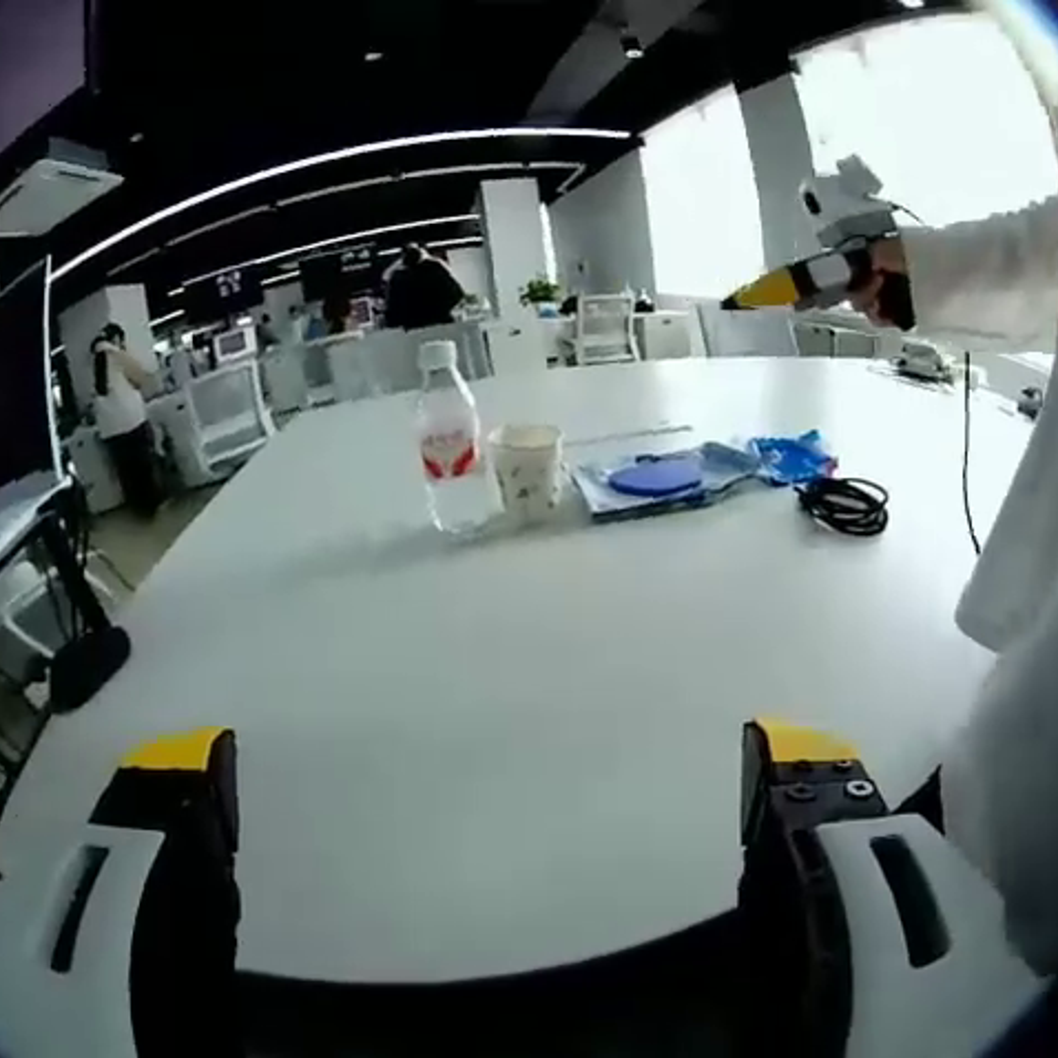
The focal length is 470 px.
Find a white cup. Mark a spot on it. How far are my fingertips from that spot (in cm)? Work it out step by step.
Where the fingertips would meet: at (480, 707), depth ≈ 12.4 cm
White cup: at (536, 459), depth ≈ 39.7 cm
Forward = object depth - fingertip depth = 39.7 - 12.4 = 27.3 cm
Right of the fingertips ≈ 4.3 cm
Down from the fingertips ≈ -10.9 cm
Straight-line distance = √(forward² + right² + down²) = √(27.3² + 4.3² + (-10.9)²) = 29.7 cm
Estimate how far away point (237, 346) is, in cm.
298.6
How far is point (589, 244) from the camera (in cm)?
508.4
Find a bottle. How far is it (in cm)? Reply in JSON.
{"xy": [448, 421], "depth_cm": 37.6}
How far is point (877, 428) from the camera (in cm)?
59.3
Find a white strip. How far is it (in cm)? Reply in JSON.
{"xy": [516, 131], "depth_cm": 309.8}
